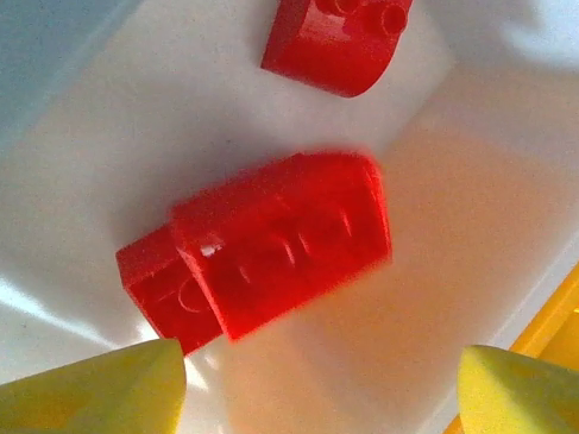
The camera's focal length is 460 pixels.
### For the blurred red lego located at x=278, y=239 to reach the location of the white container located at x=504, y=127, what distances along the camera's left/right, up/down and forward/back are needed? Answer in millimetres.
69 to the right, 33 up and 19 forward

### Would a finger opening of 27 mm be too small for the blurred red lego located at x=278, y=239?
Yes.

